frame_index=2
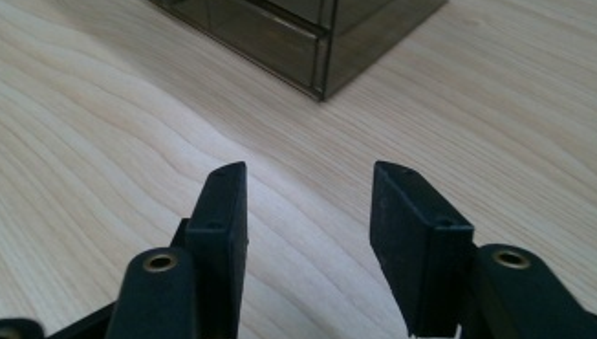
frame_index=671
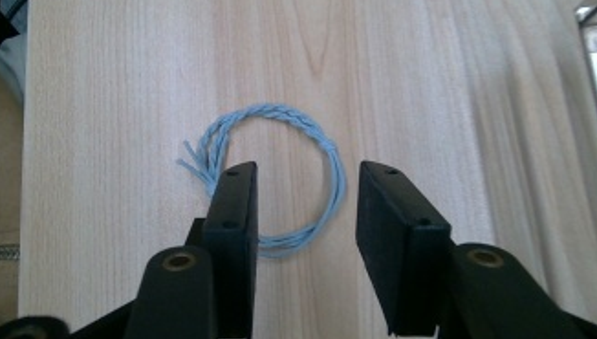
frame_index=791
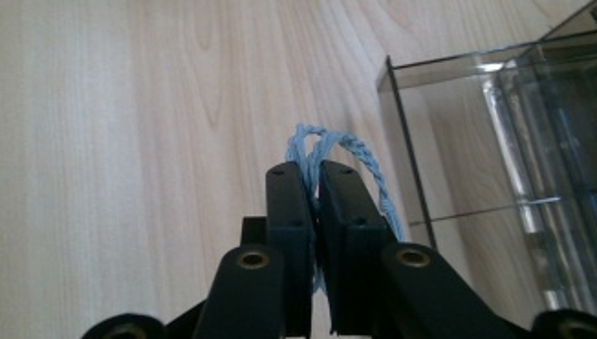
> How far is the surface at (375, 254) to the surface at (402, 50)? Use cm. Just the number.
20.5
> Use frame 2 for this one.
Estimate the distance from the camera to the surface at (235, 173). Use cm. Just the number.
9.4
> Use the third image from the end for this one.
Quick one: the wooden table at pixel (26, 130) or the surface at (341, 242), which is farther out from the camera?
wooden table at pixel (26, 130)
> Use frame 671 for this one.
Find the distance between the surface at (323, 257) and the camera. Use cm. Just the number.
15.3
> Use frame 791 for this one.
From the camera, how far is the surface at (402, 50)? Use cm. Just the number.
25.2
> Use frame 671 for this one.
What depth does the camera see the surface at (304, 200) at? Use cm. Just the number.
15.6
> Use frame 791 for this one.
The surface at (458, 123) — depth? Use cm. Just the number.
24.7
